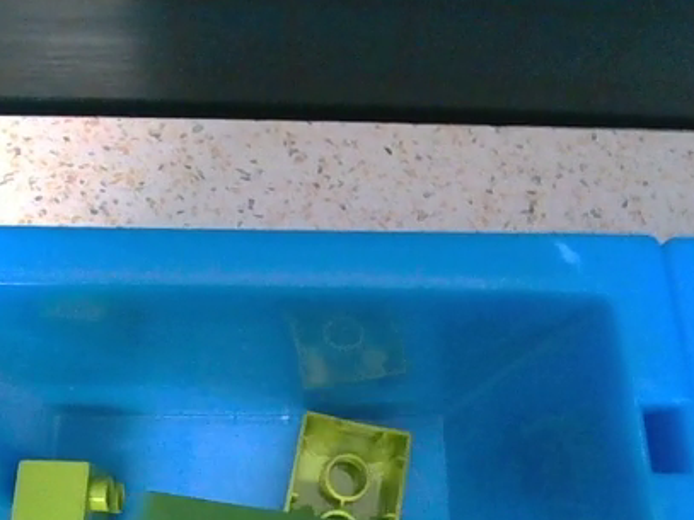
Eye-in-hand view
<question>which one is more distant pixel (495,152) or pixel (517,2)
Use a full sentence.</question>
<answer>Out of pixel (495,152) and pixel (517,2), the one further from the camera is pixel (495,152).</answer>
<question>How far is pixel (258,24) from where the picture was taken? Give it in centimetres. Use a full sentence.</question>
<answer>Pixel (258,24) is at a depth of 22.9 cm.</answer>
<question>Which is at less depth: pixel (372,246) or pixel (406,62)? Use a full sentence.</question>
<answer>Between pixel (372,246) and pixel (406,62), the lens is nearest to pixel (372,246).</answer>
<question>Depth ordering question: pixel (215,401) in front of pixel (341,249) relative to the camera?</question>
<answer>no</answer>
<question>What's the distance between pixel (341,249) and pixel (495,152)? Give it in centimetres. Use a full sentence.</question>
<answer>The direct distance between pixel (341,249) and pixel (495,152) works out to 16.3 cm.</answer>
